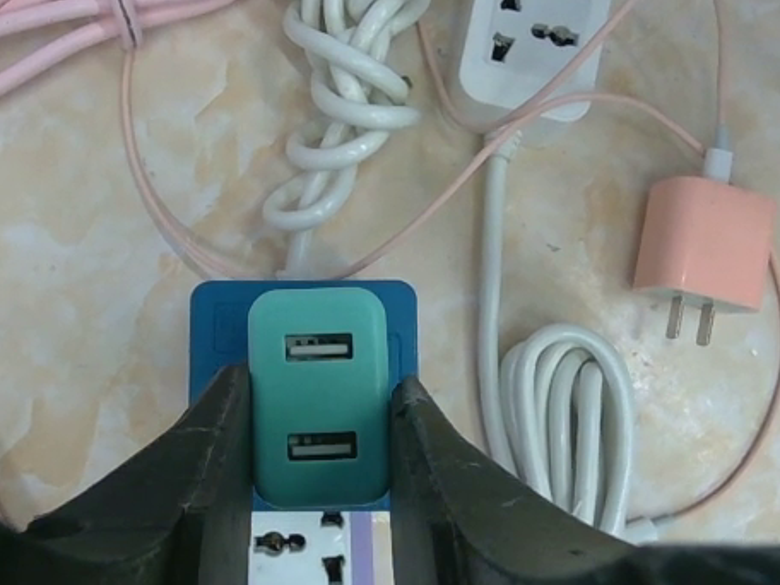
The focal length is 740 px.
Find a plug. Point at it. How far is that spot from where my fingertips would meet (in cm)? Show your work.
Where the fingertips would meet: pixel (319, 394), depth ≈ 14.9 cm
Plug: pixel (709, 230), depth ≈ 26.2 cm
Ahead = object depth - fingertip depth = 26.2 - 14.9 = 11.3 cm
Right of the fingertips ≈ 13.9 cm
Down from the fingertips ≈ -4.3 cm
Straight-line distance = √(ahead² + right² + down²) = √(11.3² + 13.9² + (-4.3)²) = 18.4 cm
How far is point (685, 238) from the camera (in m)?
0.26
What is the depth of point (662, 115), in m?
0.28
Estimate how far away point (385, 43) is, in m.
0.25
